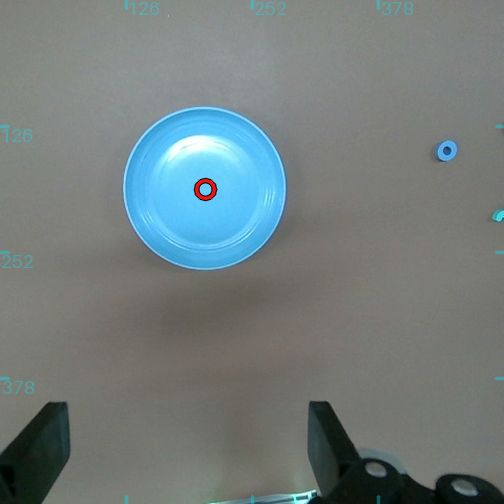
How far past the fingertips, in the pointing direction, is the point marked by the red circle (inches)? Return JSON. {"estimate_in": 14.1}
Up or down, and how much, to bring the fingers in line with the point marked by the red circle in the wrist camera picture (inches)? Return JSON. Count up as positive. {"up_in": 4.5}
